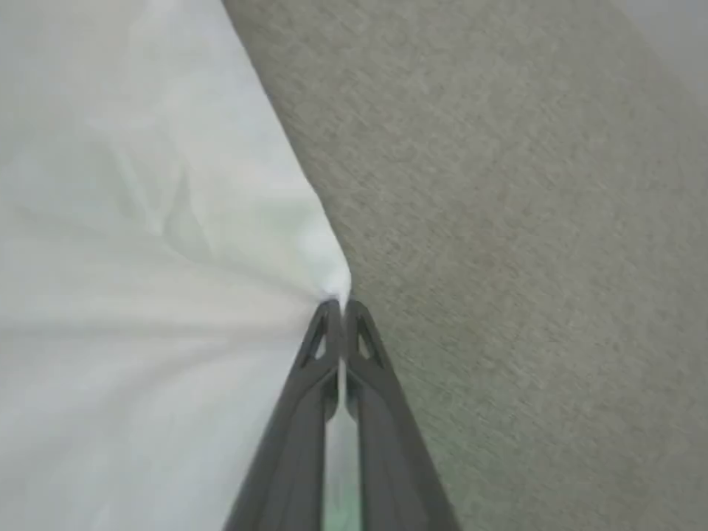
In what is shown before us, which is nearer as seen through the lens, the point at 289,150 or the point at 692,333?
the point at 289,150

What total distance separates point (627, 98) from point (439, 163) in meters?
0.12

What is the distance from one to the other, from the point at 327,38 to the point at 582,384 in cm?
16.3

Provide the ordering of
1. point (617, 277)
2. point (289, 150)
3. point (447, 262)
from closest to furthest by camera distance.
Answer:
point (289, 150), point (447, 262), point (617, 277)

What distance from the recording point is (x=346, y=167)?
4.69 inches

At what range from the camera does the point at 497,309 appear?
5.40 inches

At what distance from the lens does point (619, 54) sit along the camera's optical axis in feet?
0.59

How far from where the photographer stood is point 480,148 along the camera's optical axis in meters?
0.14

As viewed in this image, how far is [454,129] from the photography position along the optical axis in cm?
13.7

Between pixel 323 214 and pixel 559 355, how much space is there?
4.35 inches

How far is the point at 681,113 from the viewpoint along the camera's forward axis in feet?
0.63

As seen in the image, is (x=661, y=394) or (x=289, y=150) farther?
(x=661, y=394)

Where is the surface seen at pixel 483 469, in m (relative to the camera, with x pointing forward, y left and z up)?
(0.131, -0.046, -0.073)

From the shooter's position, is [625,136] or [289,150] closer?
[289,150]

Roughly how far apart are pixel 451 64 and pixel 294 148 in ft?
0.24

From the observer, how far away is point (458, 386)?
0.13 meters

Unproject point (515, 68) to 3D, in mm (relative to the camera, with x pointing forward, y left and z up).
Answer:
(152, -67, 82)

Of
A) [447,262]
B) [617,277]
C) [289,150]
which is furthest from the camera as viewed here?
[617,277]

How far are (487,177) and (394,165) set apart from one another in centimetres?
4.0

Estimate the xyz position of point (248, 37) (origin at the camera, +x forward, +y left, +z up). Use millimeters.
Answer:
(113, 34, 73)

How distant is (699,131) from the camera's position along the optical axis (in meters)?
0.20

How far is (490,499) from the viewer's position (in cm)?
13.2

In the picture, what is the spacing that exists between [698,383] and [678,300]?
4.2 cm
